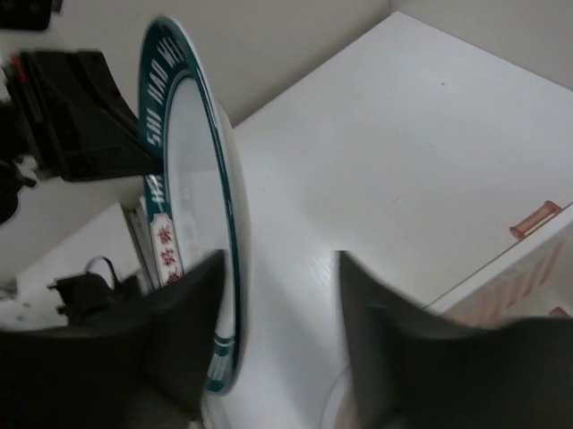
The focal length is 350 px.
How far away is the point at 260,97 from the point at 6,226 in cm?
56.4

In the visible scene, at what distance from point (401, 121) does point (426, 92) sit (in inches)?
2.97

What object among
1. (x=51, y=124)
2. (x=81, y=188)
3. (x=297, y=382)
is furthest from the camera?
(x=81, y=188)

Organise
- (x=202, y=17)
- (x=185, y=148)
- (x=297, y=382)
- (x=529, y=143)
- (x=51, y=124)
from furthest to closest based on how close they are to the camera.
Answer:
(x=202, y=17)
(x=529, y=143)
(x=297, y=382)
(x=51, y=124)
(x=185, y=148)

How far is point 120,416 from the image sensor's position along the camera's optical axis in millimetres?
62

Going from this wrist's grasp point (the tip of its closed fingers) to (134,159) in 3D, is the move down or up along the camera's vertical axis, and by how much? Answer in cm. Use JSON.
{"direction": "up", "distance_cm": 5.9}

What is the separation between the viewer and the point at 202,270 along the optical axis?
0.375 feet

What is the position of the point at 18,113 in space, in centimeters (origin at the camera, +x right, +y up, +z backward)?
(-21.7, 7.8, -27.3)

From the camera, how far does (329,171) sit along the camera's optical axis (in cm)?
61.3

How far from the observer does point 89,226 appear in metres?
0.749

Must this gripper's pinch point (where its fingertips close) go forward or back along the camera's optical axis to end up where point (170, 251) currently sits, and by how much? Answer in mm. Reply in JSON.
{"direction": "forward", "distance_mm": 129}

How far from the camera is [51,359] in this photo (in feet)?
0.148

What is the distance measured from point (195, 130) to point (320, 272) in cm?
35.8

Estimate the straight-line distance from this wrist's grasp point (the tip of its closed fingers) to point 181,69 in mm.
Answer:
119

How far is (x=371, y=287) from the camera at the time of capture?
98 mm

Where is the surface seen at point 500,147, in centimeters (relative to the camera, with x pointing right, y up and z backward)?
(31.2, 9.8, -52.7)

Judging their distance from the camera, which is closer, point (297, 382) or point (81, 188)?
point (297, 382)

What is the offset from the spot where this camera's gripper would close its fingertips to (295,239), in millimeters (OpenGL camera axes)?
(8, -24, -417)

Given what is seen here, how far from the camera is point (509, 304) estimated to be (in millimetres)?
384

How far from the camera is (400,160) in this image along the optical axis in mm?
575

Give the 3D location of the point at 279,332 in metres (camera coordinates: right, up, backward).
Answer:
(-0.021, -0.172, -0.503)

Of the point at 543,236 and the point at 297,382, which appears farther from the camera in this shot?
the point at 297,382

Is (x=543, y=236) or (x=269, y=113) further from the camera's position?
(x=269, y=113)

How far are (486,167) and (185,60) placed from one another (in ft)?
1.584

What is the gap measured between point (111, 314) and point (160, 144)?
200 millimetres

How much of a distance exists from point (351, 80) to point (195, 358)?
2.280 ft

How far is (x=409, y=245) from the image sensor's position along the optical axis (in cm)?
50.0
